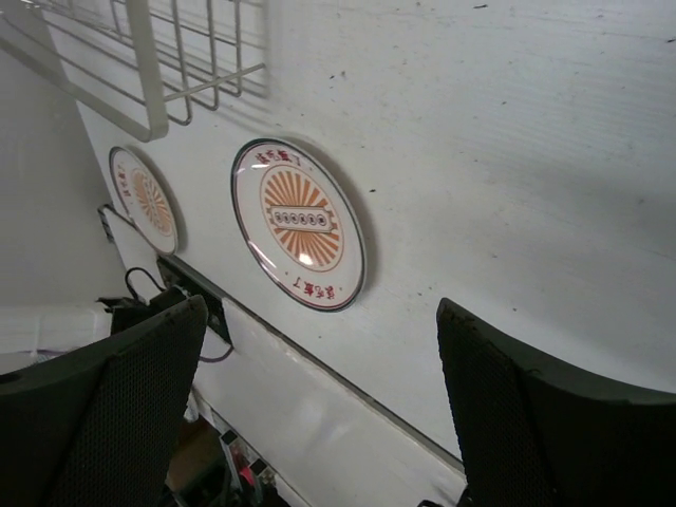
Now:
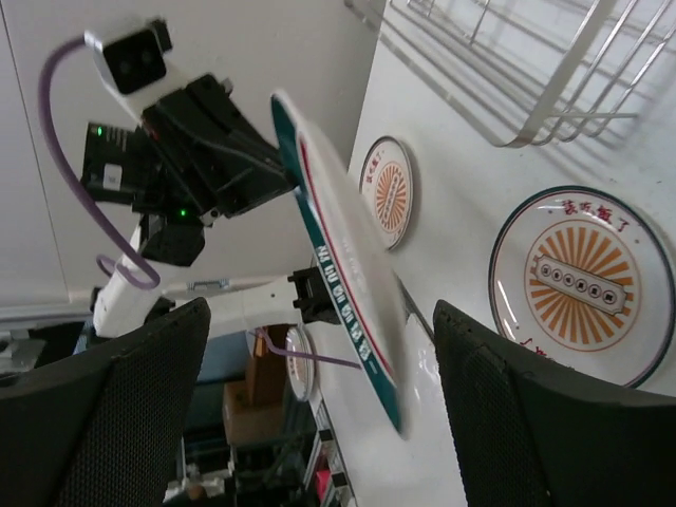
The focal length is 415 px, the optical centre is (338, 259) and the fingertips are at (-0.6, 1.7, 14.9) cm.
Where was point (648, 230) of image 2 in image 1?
[309, 159]
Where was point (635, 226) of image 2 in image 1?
[302, 158]
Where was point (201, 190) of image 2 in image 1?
out of view
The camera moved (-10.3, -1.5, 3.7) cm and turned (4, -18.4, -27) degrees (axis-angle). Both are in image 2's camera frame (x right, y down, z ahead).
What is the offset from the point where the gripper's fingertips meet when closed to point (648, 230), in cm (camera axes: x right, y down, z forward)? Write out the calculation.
Same point in image 1: (309, 159)
Lens distortion: small
Without the rotation = (309, 159) rotated by (-4, 18.4, 27) degrees = (483, 214)
Parallax in x = 483 - 648 = -165 px
Pixels from centre = 483 - 338 = 145 px
Depth = (focal length * move right - pixels from centre * move ahead) / parallax = (415 * (-10.3) - 145 * 3.7) / (-165) = (-4274.5 - 536.5) / (-165) = -4811 / (-165) = 29.2 cm
Right of the camera ≈ 22.1 cm
Down from the camera ≈ -2.1 cm
From the fingertips = (right, down, depth) - fingertips = (22.1, -2.1, 29.2) - (-0.6, 1.7, 14.9) = (22.7, -3.8, 14.3) cm
Between the fingers? no
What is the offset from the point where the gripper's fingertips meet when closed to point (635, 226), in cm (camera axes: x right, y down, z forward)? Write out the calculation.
Same point in image 1: (302, 158)
Lens distortion: small
Without the rotation = (302, 158) rotated by (-4, 18.4, 27) degrees = (477, 210)
Parallax in x = 477 - 635 = -158 px
Pixels from centre = 477 - 338 = 139 px
Depth = (focal length * move right - pixels from centre * move ahead) / parallax = (415 * (-10.3) - 139 * 3.7) / (-158) = (-4274.5 - 514.3) / (-158) = -4788.8 / (-158) = 30.3 cm
Right of the camera ≈ 22.0 cm
Down from the camera ≈ -2.5 cm
From the fingertips = (right, down, depth) - fingertips = (22.0, -2.5, 30.3) - (-0.6, 1.7, 14.9) = (22.6, -4.2, 15.4) cm
Between the fingers? no
